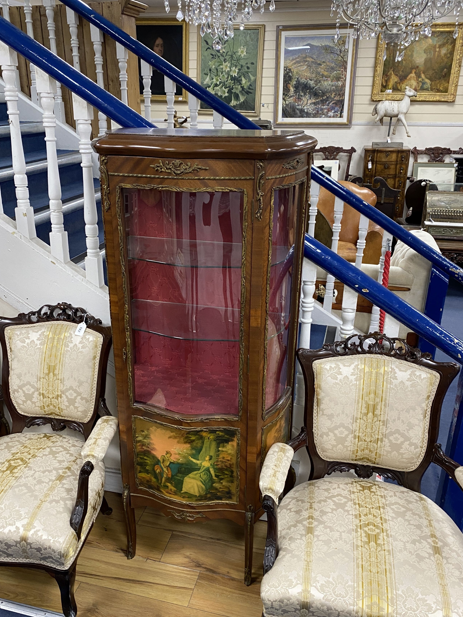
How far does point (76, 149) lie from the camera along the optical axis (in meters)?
3.54

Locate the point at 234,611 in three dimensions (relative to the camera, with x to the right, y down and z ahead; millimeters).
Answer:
(11, 1128, 1878)

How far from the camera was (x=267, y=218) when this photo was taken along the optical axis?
1.57 m

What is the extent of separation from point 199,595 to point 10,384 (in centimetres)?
114

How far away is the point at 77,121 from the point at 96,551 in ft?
5.76

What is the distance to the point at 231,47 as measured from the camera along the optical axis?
7.21 m

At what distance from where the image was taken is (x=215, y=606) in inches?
74.6

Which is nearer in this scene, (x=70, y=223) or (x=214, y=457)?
(x=214, y=457)

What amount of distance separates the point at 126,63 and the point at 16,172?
4.71ft

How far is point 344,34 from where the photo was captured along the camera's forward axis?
654 centimetres

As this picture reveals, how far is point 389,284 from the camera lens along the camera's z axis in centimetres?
345

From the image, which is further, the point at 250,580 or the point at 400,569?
the point at 250,580

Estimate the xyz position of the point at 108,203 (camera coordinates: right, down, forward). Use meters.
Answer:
(-0.40, -0.34, 1.64)

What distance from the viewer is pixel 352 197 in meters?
3.06

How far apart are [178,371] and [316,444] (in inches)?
23.1

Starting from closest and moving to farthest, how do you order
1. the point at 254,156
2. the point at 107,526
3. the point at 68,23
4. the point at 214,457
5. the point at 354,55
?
the point at 254,156 < the point at 214,457 < the point at 107,526 < the point at 68,23 < the point at 354,55

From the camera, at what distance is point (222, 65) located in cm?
732

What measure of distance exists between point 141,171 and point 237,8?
6211mm

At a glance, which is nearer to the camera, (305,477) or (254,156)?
(254,156)

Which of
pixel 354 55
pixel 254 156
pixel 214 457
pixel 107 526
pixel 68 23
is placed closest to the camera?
pixel 254 156

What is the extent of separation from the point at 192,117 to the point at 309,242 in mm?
2034

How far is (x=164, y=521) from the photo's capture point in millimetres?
2309

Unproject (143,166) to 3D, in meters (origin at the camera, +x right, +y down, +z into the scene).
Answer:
(-0.27, -0.43, 1.56)
